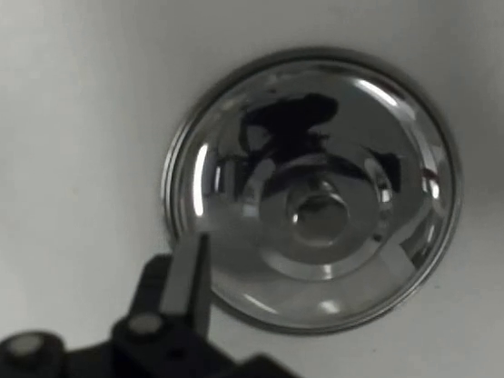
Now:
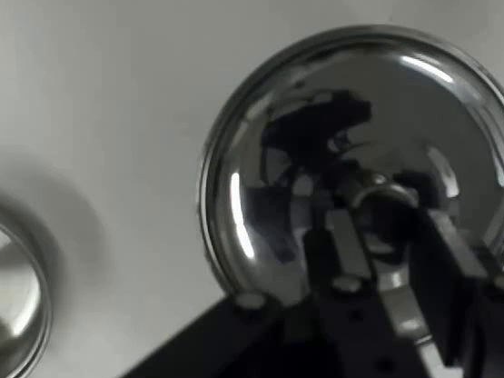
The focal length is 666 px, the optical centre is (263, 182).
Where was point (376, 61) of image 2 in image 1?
moved
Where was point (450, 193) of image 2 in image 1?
moved
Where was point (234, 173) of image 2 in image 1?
moved
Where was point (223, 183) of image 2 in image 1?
moved
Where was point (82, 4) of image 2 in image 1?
[4, 94]
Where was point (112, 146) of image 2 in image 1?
[20, 302]
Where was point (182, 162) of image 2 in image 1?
hidden
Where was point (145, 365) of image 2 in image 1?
on the gripper
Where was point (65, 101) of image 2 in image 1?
out of view
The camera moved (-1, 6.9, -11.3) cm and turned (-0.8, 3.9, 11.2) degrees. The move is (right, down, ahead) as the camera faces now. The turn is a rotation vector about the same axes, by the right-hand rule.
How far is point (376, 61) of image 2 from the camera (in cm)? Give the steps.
In image 1: it moved, so can't triangulate
Depth ~ 18.4 cm
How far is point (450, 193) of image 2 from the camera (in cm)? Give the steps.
In image 1: it moved, so can't triangulate
Depth ~ 18.7 cm
